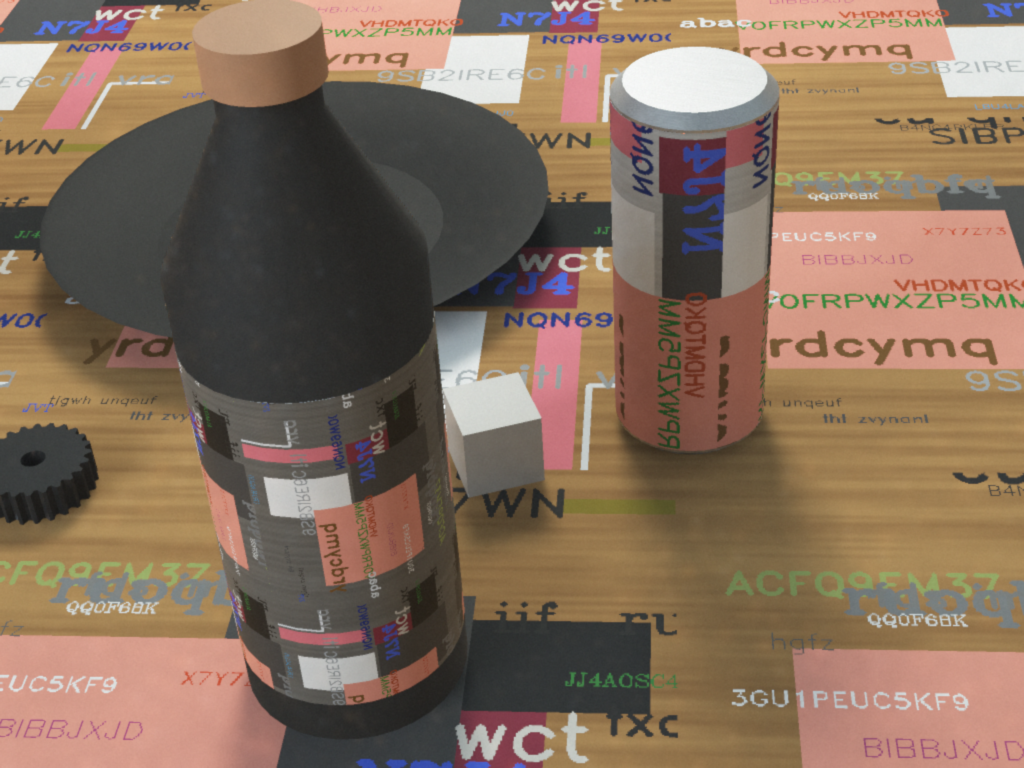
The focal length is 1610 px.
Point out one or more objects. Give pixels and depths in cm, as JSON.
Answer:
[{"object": "gear", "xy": [44, 472], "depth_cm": 55.6}, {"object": "cube", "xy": [494, 434], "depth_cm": 54.0}]

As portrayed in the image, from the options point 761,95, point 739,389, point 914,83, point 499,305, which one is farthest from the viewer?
point 914,83

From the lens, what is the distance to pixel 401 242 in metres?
0.397

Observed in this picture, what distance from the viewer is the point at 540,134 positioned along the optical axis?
75.8 cm

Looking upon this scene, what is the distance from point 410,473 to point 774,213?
0.316 meters

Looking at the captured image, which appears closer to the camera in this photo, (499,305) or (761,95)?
(761,95)

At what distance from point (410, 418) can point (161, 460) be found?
0.631ft

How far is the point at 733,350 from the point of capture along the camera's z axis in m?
0.536

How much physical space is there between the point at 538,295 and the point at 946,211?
182 millimetres

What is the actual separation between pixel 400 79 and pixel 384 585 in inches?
16.88

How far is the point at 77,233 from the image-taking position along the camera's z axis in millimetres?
677

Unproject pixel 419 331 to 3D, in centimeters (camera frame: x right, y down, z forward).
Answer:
(-2.3, -1.3, 40.7)

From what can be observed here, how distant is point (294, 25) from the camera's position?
1.215 feet

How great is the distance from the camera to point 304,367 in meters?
0.389

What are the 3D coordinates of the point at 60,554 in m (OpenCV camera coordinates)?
(-0.152, 0.057, 0.541)

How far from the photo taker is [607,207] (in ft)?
2.302

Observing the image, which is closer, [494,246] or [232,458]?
[232,458]

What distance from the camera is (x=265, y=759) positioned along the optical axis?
0.466 metres
